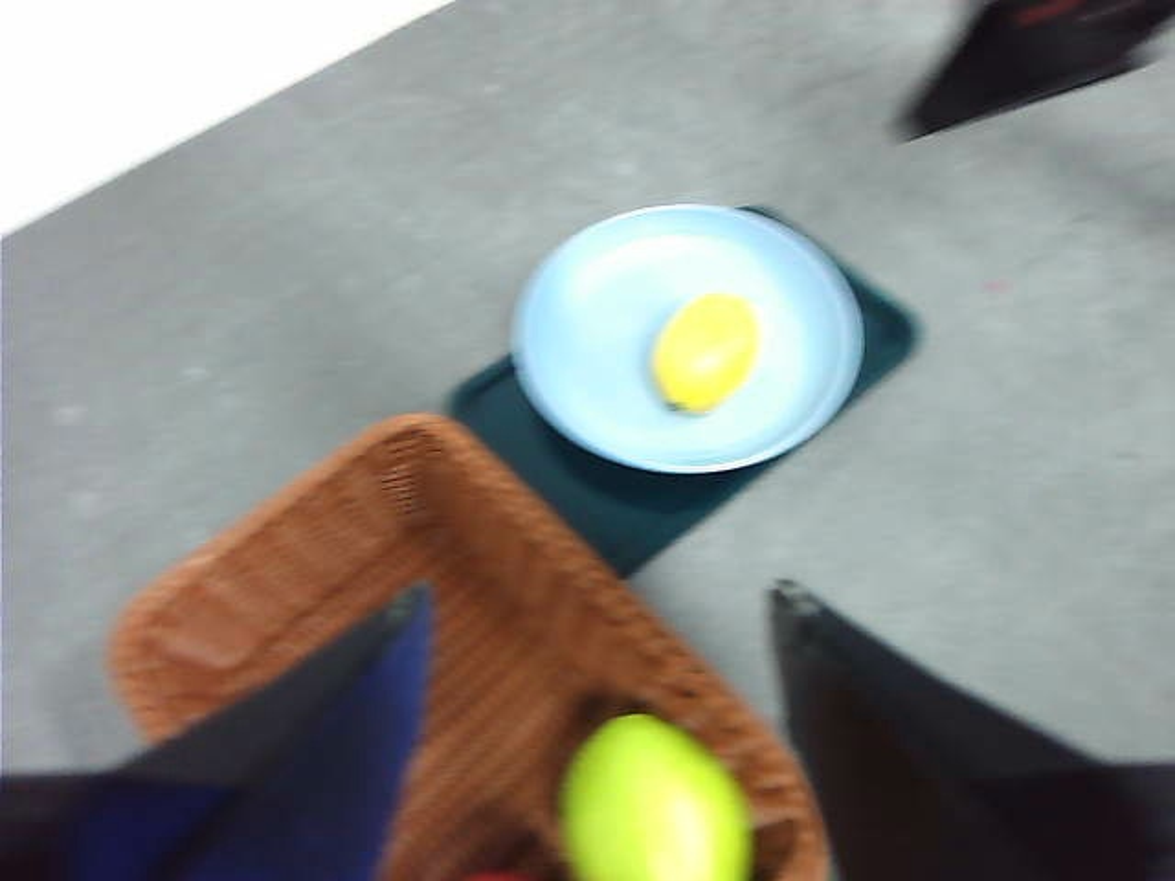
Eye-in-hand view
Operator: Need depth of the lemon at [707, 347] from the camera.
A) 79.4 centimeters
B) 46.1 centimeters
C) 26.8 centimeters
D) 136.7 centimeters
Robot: B)
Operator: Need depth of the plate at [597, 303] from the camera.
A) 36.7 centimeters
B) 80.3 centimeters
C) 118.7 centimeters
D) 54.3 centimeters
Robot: D)
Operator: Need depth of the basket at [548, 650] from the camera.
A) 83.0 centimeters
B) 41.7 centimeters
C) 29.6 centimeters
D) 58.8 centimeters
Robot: B)
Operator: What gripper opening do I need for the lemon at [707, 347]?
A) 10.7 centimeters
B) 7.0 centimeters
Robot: B)
